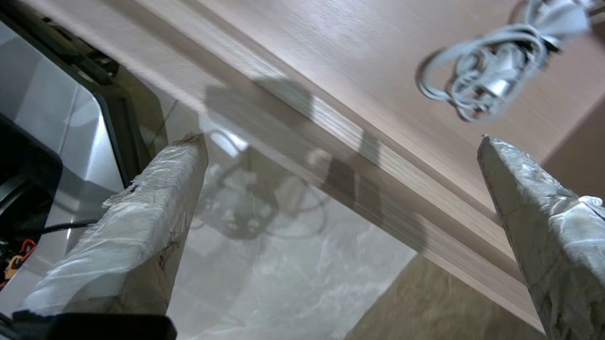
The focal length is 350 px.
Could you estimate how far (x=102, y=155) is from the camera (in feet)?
1.38

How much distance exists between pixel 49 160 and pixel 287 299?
1.646 feet

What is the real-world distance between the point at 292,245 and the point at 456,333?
32.0cm

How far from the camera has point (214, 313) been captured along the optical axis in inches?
29.88

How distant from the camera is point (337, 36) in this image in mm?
362

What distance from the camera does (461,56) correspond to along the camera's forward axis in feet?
1.19

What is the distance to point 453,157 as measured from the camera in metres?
0.39

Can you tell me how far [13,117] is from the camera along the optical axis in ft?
1.30

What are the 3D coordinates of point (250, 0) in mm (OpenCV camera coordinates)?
(-52, -171, 353)

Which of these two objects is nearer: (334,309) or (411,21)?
(411,21)

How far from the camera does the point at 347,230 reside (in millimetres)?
683

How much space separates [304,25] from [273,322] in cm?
62.2

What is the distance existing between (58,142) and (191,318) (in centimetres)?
50.4

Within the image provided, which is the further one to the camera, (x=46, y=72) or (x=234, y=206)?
(x=234, y=206)

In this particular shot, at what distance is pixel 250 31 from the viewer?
36.2 centimetres

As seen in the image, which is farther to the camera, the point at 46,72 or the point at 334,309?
the point at 334,309

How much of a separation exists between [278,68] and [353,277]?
49.3 centimetres

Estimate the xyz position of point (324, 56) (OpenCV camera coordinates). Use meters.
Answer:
(0.023, -0.119, 0.369)

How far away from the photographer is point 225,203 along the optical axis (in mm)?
677

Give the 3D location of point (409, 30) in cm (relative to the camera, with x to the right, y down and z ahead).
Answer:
(11.0, -14.4, 35.7)

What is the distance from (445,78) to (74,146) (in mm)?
421
